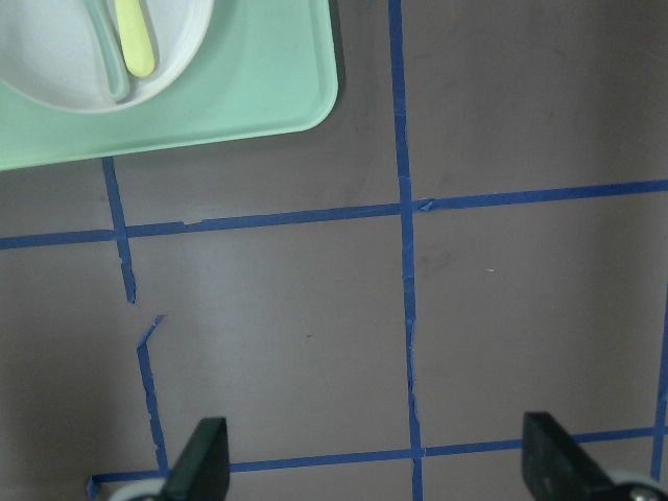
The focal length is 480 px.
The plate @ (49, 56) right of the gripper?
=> no
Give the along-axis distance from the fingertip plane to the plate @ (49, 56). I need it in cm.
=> That'd be 23.1 cm.
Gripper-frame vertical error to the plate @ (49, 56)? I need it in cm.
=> The gripper should go 18.6 cm up.
